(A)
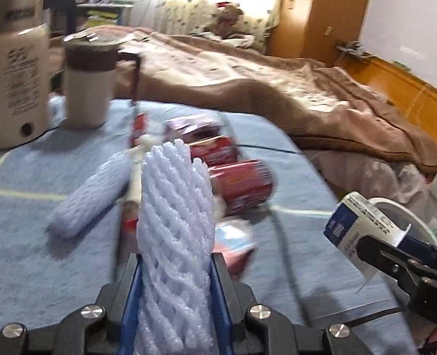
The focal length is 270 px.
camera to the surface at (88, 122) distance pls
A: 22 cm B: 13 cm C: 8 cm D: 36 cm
D: 36 cm
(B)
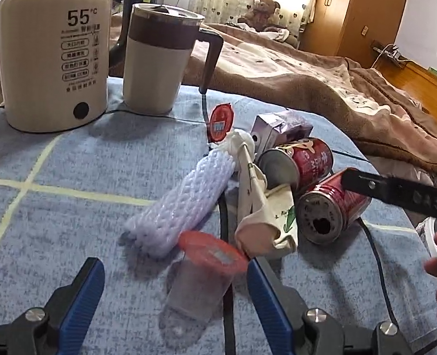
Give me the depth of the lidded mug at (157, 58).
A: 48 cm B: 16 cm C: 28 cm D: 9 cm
C: 28 cm
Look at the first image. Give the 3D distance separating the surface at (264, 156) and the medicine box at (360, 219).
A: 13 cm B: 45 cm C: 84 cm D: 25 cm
D: 25 cm
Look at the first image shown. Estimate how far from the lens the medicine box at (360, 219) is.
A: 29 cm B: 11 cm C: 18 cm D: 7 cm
C: 18 cm
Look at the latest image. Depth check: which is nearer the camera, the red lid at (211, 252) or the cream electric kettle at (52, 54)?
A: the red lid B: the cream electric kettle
A: the red lid
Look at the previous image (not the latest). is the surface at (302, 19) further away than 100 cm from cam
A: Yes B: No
A: Yes
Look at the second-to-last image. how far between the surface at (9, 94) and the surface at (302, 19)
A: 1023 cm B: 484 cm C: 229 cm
C: 229 cm
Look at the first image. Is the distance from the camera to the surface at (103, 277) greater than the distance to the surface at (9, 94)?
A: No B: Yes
A: No
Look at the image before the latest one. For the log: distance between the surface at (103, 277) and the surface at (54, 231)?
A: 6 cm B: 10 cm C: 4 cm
A: 6 cm
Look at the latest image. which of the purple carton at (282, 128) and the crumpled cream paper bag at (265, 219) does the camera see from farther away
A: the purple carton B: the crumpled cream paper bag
A: the purple carton
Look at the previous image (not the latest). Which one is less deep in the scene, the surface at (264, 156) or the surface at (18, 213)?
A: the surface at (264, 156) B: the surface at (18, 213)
B: the surface at (18, 213)
